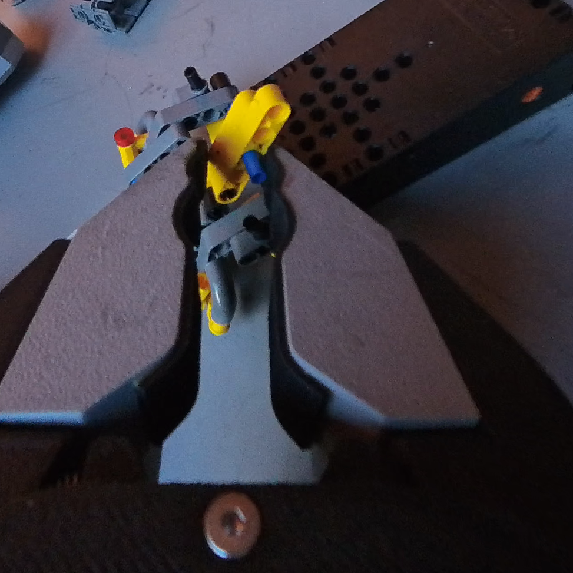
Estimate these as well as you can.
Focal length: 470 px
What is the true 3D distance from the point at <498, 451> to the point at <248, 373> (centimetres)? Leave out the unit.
10.7
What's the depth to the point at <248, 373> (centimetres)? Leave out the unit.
16.7
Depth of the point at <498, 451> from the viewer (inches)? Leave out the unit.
2.7
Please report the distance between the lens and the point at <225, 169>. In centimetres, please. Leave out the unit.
13.5
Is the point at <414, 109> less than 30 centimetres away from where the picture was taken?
yes
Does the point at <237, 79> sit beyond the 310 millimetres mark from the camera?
no
